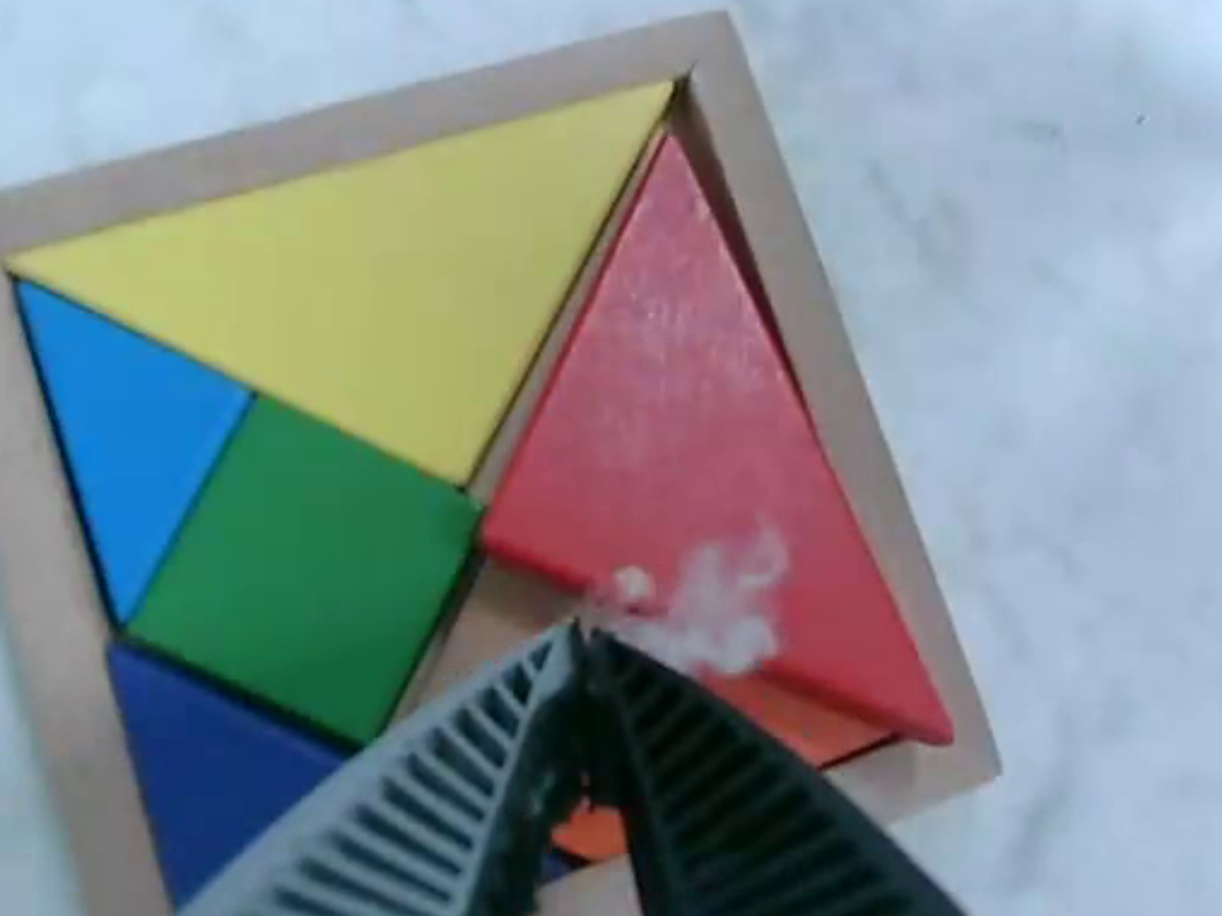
**If this camera image were flipped horizontally once, which side of the green square would the red triangle at (666, 444) be on: left or right?
a. left b. right**
a

**If the image were flipped top to bottom before planning, on which side, right or left, would the green square appear?
a. right b. left**
b

**If the image were flipped so that left becomes right, which side of the red triangle at (666, 444) would the yellow large triangle at (384, 292) be on, left or right?
a. left b. right**
b

**Which direction, left or right, would the yellow large triangle at (384, 292) need to go to end up on the other side of the light blue small triangle at (148, 418) as seen by the camera?
a. right b. left**
b

